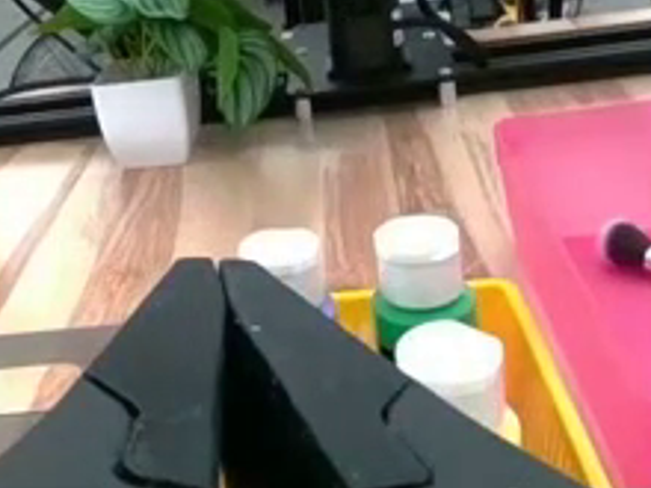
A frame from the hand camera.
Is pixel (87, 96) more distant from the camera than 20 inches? Yes
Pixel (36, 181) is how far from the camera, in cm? 69.1
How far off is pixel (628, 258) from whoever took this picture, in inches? 19.5
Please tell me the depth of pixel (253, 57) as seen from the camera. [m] 0.659
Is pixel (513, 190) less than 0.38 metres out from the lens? No
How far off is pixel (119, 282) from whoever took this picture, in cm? 53.9
